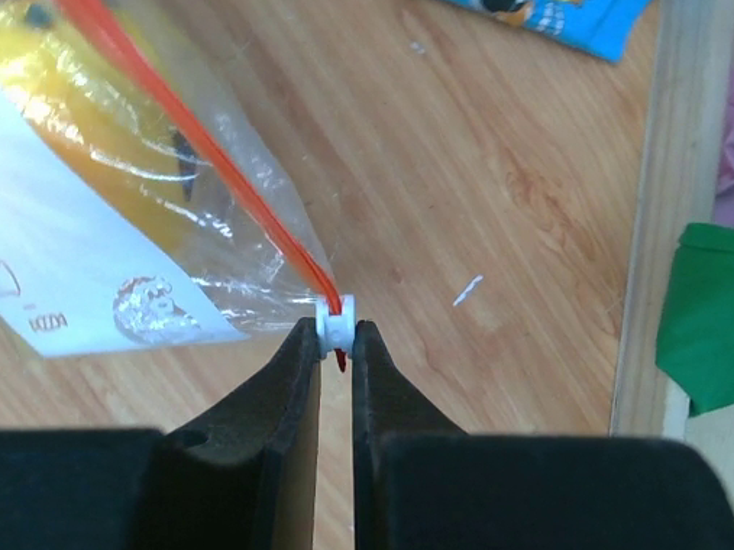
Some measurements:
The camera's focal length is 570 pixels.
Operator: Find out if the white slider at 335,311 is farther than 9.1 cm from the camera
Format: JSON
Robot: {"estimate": true}
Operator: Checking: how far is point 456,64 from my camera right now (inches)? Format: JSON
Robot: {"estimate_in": 13.9}
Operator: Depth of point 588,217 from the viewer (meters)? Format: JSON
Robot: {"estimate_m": 0.374}
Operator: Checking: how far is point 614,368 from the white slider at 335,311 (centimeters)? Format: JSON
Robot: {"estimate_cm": 31.1}
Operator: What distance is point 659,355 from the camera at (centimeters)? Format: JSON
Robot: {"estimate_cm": 31.7}
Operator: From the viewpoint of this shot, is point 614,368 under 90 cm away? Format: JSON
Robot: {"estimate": true}
